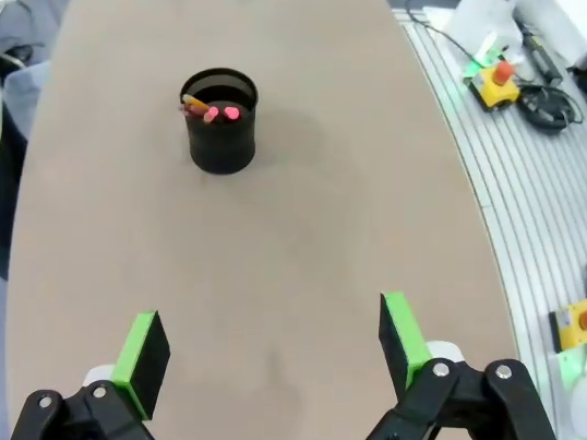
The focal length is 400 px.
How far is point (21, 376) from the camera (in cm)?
35.2
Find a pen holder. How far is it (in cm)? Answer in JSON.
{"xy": [220, 134], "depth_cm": 40.3}
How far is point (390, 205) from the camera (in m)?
0.47
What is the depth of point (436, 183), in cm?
48.8
